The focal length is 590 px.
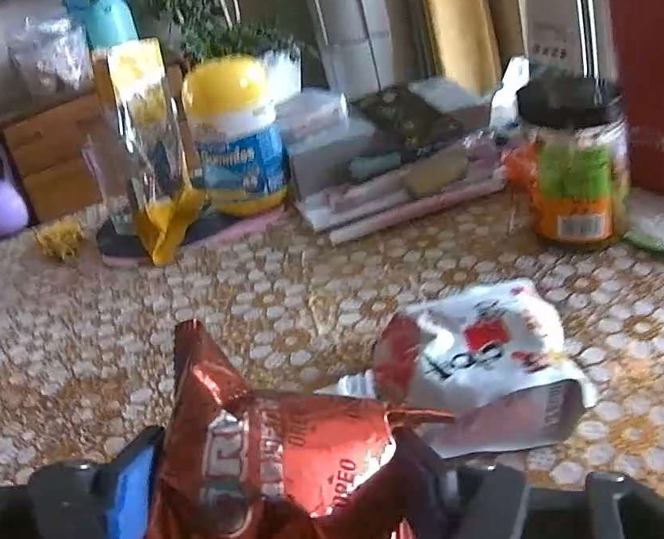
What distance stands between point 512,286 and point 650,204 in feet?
0.520

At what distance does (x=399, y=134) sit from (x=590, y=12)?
1161mm

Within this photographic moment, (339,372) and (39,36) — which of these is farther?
(39,36)

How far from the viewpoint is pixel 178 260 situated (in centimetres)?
39.5

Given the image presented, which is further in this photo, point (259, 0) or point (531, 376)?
point (259, 0)

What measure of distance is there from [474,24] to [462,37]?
0.155ft

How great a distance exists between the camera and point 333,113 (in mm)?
434

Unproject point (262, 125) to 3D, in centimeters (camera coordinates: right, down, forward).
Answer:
(-4.6, -9.8, 39.4)

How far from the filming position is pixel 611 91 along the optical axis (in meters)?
0.283

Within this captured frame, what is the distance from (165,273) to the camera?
380 mm

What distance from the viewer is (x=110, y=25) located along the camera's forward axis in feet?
4.529

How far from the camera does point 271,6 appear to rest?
1566 mm

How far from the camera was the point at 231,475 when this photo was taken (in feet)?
0.393

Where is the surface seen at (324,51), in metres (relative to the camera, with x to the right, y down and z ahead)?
(-0.012, -0.596, 1.546)

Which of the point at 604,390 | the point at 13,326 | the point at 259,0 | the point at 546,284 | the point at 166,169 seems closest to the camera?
the point at 604,390

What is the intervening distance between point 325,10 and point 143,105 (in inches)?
48.89

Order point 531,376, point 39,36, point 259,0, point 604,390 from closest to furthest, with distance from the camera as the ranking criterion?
point 531,376, point 604,390, point 39,36, point 259,0

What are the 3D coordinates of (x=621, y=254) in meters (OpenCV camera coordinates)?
(0.160, -0.010, 0.301)

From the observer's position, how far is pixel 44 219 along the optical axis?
1.443 metres

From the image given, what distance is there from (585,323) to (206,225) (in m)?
0.275

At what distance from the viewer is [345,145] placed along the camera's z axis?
0.418 metres

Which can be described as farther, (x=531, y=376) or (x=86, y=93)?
(x=86, y=93)
